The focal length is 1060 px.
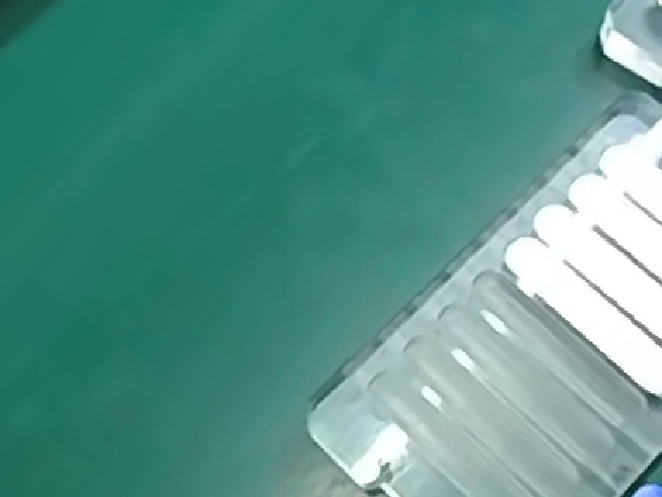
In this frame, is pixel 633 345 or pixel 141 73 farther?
pixel 141 73

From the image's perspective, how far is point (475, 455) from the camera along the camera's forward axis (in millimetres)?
246

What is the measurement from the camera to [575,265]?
26.0 centimetres

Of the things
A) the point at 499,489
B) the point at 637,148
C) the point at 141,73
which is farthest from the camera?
the point at 141,73

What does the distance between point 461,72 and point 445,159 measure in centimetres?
2.8

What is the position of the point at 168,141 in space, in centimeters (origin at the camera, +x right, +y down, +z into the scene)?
(-4.4, -2.9, 29.1)

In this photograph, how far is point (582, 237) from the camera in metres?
0.26

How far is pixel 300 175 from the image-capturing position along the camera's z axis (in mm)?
285

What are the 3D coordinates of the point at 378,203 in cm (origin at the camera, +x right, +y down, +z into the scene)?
(1.2, -1.2, 27.8)

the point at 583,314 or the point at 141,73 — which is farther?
the point at 141,73

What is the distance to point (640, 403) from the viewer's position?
246 mm

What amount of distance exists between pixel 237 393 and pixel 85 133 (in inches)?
3.30

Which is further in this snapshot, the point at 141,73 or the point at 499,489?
the point at 141,73

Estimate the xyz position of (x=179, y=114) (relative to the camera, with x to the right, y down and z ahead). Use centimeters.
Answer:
(-4.1, -3.6, 29.3)

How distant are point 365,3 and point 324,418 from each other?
121 millimetres

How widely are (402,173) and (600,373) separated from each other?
0.07 m

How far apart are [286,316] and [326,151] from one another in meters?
0.05

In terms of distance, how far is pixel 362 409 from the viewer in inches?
9.97

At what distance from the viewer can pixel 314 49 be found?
0.981 feet

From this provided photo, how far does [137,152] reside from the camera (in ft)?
0.95

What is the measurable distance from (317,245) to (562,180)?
0.215 feet

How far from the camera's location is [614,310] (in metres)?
0.26

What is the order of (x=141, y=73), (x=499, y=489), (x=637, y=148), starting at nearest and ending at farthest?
(x=499, y=489) → (x=637, y=148) → (x=141, y=73)
